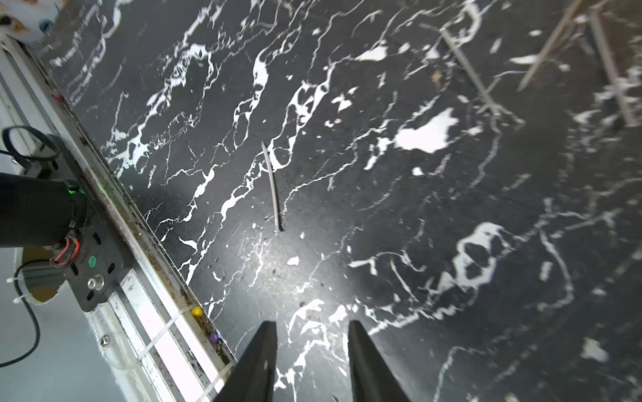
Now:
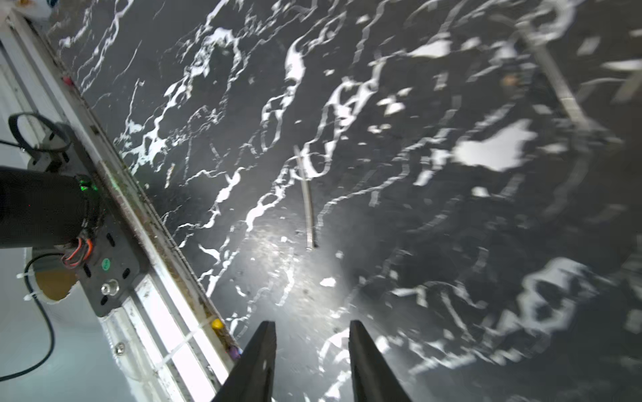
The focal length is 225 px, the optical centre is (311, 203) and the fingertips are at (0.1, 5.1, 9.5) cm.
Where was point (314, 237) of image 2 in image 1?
[280, 222]
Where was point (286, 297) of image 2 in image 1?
[256, 278]
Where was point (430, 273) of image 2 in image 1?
[378, 245]
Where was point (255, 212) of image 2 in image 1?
[229, 203]
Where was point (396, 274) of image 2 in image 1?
[350, 249]
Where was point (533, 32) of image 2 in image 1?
[454, 36]
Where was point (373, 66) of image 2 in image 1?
[327, 70]
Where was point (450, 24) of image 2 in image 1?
[386, 33]
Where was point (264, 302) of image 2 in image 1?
[238, 284]
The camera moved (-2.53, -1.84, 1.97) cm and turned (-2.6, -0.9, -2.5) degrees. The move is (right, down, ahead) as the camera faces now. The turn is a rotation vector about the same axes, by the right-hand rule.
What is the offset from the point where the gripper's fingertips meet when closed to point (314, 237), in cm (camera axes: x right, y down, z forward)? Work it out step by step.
Same point in image 1: (280, 222)
Lens distortion: small
With the camera's turn undone = (280, 222) rotated by (2.6, 0.9, 2.5) degrees = (283, 210)
Shift in x = 283 - 314 = -31 px
Pixels from centre = 283 - 311 = -28 px
Depth = (focal length * move right - pixels from centre * move ahead) / shift = (225 * (-2.53) - (-28) * 1.97) / (-31) = (-569.25 - (-55.16)) / (-31) = -514.09 / (-31) = 16.6 cm
Right of the camera = (x - centre x) * depth / focal length = (314 - 311) * 16.6 / 225 = 0.2 cm
Down from the camera = (y - centre y) * depth / focal length = (237 - 203) * 16.6 / 225 = 2.5 cm
Offset = (right, down, depth) - fingertips = (0.2, 2.5, 16.6) - (0.1, 5.1, 9.5) = (0.1, -2.6, 7.1) cm
Between the fingers? no
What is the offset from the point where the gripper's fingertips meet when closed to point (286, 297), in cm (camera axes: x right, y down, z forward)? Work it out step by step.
Same point in image 1: (256, 278)
Lens distortion: small
With the camera's turn undone = (256, 278) rotated by (2.6, 0.9, 2.5) degrees = (258, 264)
Shift in y = 264 - 297 = -33 px
Pixels from centre = 264 - 203 = 61 px
Depth = (focal length * move down - pixels from centre * move ahead) / shift = (225 * (-1.84) - 61 * 1.97) / (-33) = (-414 - 120.17) / (-33) = -534.17 / (-33) = 16.2 cm
Right of the camera: about -1.9 cm
Down from the camera: about 6.3 cm
Offset = (right, down, depth) - fingertips = (-1.9, 6.3, 16.2) - (0.1, 5.1, 9.5) = (-2.0, 1.2, 6.7) cm
Between the fingers? no
